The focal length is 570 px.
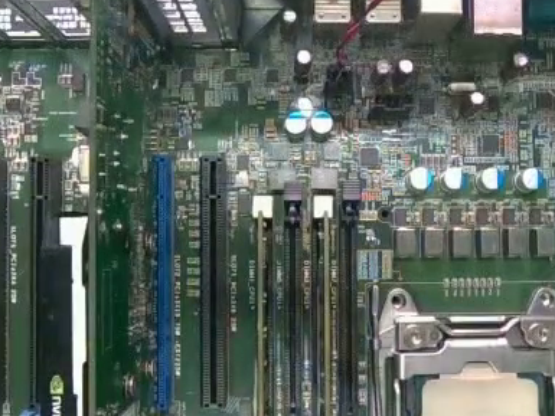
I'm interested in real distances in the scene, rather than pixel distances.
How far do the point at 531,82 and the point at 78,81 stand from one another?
6.73 inches

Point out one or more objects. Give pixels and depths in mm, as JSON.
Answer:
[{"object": "processor socket", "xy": [473, 412], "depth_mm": 199}]

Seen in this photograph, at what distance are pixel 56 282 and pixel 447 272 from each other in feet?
0.442

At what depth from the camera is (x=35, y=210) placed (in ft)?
0.687

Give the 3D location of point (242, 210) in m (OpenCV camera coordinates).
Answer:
(-0.013, 0.001, 0.213)

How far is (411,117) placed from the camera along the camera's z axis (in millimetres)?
215

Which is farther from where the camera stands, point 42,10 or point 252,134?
point 252,134

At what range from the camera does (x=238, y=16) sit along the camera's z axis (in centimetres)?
21.0

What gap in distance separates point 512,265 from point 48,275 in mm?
159

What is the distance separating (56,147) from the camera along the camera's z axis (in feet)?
0.715

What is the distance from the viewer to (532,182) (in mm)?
203

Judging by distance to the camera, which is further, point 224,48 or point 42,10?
point 224,48

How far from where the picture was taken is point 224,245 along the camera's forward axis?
0.692ft

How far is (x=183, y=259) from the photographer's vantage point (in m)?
0.213

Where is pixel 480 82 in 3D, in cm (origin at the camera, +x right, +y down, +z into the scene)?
(7.7, -4.8, 21.5)

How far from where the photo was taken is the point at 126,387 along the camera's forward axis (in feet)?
0.533

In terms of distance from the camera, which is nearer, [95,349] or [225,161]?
[95,349]

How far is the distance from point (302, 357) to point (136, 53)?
0.118 metres
